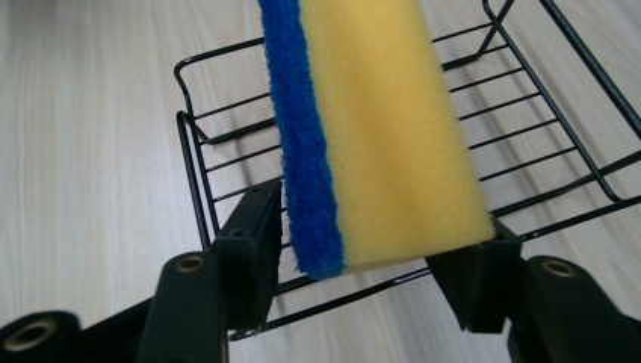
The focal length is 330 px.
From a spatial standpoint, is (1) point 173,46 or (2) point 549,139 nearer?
(2) point 549,139

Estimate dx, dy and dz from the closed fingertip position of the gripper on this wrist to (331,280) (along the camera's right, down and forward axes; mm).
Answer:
(-2, 51, 78)

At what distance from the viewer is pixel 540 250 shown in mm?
188

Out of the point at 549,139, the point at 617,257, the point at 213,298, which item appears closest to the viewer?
the point at 213,298

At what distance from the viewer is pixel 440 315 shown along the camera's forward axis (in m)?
0.180

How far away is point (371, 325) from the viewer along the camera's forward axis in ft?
0.595

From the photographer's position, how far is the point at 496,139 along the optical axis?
0.210m

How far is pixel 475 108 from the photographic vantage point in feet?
0.719

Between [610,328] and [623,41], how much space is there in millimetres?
272

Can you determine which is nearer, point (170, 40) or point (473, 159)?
point (473, 159)

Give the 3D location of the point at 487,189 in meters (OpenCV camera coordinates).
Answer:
(0.103, 0.005, 0.202)

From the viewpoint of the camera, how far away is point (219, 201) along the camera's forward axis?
211mm

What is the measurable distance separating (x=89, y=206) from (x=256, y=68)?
0.148 meters

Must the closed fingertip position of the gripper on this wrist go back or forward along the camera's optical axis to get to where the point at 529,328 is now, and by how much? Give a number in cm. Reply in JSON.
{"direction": "back", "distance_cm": 4.7}

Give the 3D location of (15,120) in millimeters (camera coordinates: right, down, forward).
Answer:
(-229, -46, 246)

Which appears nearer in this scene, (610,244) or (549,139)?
(610,244)

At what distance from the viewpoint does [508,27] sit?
0.779 ft

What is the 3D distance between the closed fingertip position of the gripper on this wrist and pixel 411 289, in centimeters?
10.1

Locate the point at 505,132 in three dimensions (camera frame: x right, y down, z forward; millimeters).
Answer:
(121, -32, 213)

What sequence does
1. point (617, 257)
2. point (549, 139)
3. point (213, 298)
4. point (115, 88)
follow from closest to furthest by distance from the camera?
point (213, 298) < point (617, 257) < point (549, 139) < point (115, 88)

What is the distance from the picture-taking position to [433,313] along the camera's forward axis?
0.181m

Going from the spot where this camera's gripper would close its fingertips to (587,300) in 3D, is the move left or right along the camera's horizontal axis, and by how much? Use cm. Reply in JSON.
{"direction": "right", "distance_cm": 3.9}

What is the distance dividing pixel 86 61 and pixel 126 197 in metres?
0.127

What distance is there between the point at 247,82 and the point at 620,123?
251mm

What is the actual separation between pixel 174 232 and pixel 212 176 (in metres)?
0.042

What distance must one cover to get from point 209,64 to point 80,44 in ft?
0.377

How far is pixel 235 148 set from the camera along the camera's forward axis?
222 mm
